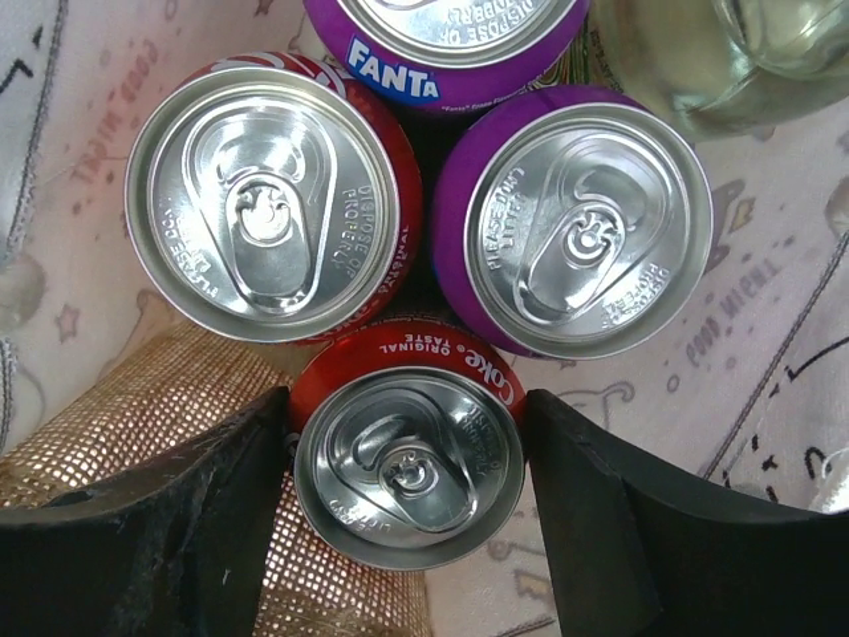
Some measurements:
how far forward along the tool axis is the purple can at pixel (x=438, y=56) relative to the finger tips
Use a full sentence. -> In the pointing direction, the distance still to close between the jaws and the purple can at pixel (x=438, y=56) is 26 millimetres.
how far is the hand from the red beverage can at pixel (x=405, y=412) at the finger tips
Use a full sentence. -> The separation between the fingertips and the red beverage can at pixel (x=405, y=412) measures 35 millimetres.
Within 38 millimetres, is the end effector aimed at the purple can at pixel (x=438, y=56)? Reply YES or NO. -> NO
